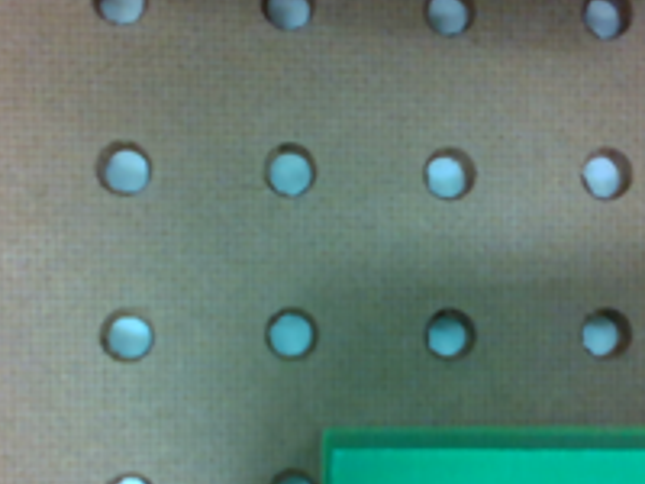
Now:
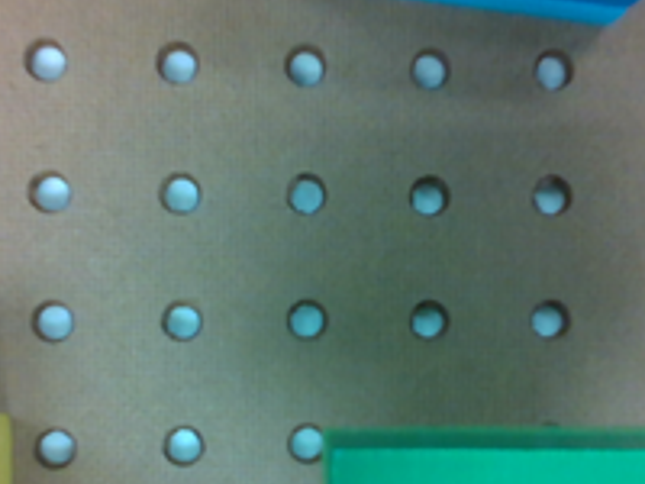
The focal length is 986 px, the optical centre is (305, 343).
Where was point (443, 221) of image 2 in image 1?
[467, 205]
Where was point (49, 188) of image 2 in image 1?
out of view
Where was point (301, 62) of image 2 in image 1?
out of view
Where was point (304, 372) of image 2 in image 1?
[288, 402]
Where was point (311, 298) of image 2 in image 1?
[296, 306]
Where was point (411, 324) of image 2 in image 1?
[426, 339]
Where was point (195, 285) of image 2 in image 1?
[144, 289]
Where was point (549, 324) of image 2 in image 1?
[604, 339]
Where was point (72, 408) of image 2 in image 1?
out of view
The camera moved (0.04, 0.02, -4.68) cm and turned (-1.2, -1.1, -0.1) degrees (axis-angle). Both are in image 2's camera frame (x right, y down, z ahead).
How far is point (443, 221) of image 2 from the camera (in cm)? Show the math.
Same point in image 1: (467, 205)
Lens distortion: small
With the camera's turn undone = (467, 205) rotated by (1.2, 1.1, 0.1) degrees = (487, 184)
Disparity in x = 487 - 443 = 44 px
Pixels from centre = 487 - 305 = 182 px
Depth = (focal length × move right - pixels from centre × move ahead) / disparity = (986 × 0.04 - 182 × (-4.68)) / 44 = (39.44 - (-851.76)) / 44 = 891.2 / 44 = 20.3 cm
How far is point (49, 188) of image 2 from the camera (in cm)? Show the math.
Same point in image 1: out of view, so can't triangulate
Estimated depth ≈ 19.8 cm
